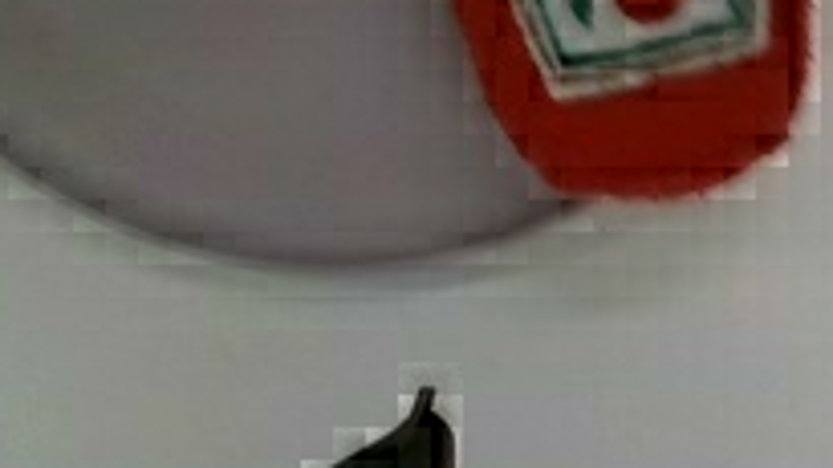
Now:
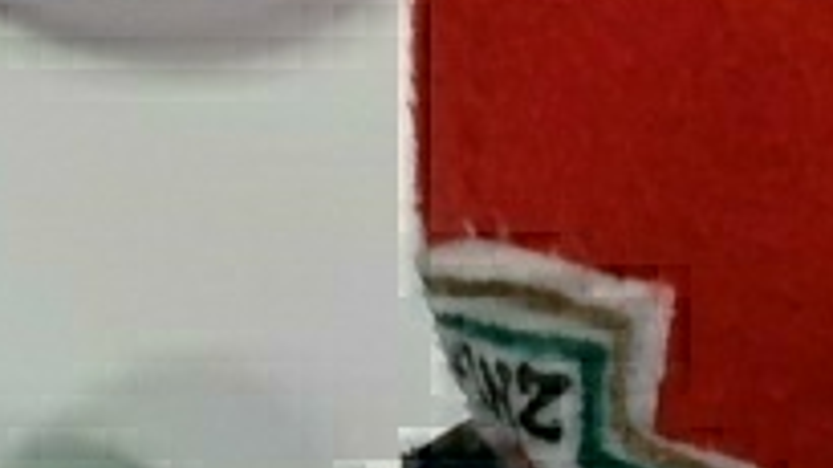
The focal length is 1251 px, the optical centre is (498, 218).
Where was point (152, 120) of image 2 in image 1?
out of view
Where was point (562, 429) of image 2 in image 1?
moved
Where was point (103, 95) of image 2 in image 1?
out of view
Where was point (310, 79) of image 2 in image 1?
out of view
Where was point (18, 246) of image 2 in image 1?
out of view
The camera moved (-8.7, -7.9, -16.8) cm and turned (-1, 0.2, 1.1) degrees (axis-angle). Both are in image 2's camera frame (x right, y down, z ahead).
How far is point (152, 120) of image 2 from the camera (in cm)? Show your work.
In image 1: out of view, so can't triangulate
Estimated depth ≈ 46.1 cm
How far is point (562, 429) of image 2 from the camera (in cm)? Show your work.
In image 1: it moved, so can't triangulate
Estimated depth ≈ 12.4 cm
